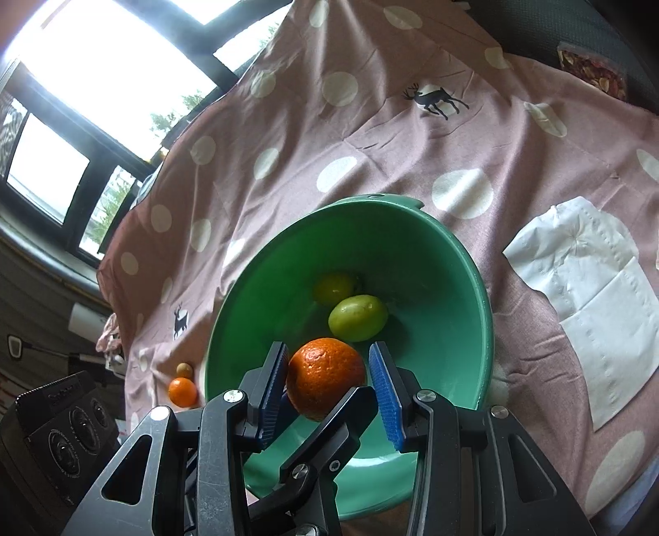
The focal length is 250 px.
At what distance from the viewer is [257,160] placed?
1.428 feet

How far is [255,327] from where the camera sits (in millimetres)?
223

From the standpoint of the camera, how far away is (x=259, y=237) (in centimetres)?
35.6

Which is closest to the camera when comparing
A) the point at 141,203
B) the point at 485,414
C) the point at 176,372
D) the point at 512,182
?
the point at 485,414

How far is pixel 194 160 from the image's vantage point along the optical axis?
460 mm

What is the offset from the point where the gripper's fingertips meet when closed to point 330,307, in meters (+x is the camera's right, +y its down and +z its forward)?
(0.001, -0.014, 0.101)

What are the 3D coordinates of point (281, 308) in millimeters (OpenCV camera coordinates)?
(-44, 24, 236)

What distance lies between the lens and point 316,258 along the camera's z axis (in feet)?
0.711

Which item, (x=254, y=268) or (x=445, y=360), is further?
(x=254, y=268)

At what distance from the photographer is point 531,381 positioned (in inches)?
4.47

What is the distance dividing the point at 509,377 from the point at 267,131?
1.701ft

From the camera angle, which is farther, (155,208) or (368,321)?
(155,208)

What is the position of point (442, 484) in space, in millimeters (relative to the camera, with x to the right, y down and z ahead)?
(28, 49, 43)

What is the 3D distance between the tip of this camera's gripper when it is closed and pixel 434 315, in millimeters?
85

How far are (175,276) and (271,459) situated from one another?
0.516 metres

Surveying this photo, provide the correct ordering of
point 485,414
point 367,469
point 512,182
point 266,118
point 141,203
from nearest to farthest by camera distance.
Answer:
point 485,414
point 367,469
point 512,182
point 266,118
point 141,203

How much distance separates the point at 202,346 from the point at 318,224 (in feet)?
0.868

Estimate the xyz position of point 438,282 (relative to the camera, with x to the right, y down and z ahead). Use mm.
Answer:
(73, 0, 159)

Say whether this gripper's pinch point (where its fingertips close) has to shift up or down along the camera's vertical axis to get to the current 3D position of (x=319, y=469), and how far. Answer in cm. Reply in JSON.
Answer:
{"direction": "down", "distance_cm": 2.9}

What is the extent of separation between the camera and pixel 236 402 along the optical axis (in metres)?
0.074

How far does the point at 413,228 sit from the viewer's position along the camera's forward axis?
0.477 ft

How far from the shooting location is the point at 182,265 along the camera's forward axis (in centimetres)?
50.4

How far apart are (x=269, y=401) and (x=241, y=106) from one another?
0.564 meters

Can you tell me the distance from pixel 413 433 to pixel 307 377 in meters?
0.057

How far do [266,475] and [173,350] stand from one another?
30.0cm

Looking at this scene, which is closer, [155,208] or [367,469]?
[367,469]

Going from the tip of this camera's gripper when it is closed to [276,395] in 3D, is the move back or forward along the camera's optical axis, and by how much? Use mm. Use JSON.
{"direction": "back", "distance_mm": 39}
